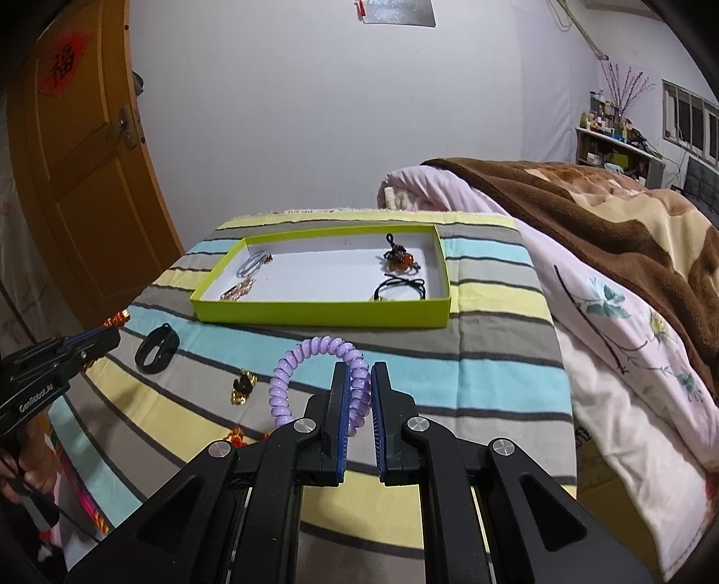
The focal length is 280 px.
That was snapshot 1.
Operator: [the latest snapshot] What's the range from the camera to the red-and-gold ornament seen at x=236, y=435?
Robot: about 18.1 cm
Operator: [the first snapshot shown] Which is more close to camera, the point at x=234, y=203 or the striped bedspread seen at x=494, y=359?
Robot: the striped bedspread seen at x=494, y=359
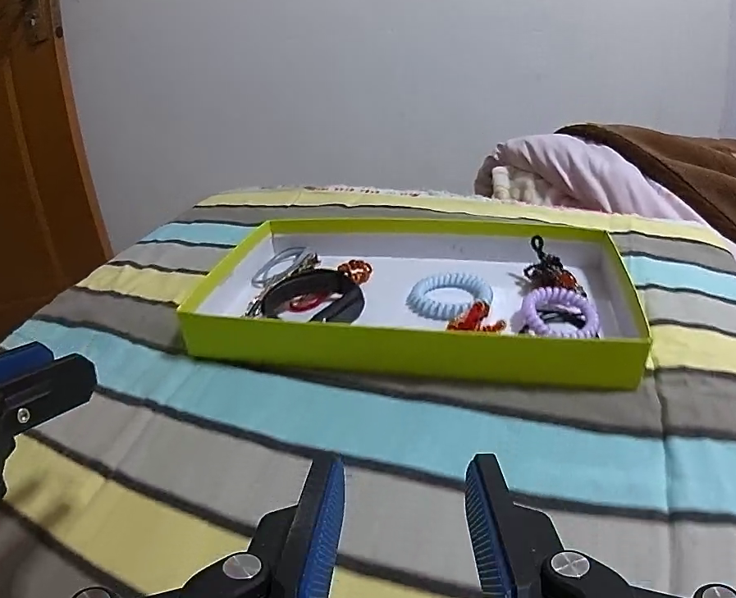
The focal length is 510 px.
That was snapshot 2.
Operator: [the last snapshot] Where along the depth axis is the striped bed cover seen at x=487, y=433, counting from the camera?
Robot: about 23.8 cm
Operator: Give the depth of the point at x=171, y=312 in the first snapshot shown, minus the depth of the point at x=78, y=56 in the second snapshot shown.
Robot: -80.7 cm
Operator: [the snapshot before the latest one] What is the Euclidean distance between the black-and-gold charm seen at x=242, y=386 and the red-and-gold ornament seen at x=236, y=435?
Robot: about 4.5 cm
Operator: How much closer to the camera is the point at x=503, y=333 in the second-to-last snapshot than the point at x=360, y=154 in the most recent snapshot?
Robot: 118.2 cm
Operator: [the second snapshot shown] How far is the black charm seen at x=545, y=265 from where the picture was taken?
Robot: about 33.4 cm
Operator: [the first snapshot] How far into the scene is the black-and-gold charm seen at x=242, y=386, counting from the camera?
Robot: about 21.2 cm
